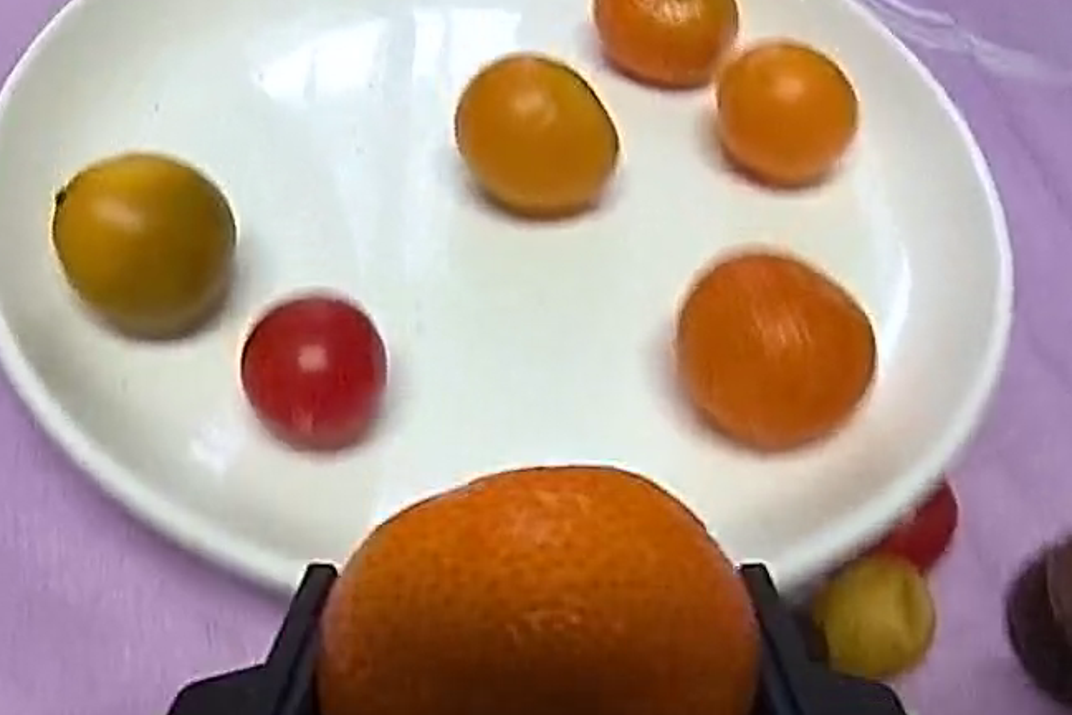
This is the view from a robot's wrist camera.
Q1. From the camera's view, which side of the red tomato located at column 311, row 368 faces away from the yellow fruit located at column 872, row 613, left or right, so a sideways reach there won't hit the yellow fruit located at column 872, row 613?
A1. left

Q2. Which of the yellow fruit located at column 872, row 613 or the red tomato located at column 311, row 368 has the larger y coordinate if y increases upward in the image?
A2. the red tomato

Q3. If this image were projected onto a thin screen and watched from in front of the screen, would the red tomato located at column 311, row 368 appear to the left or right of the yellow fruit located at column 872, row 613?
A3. left

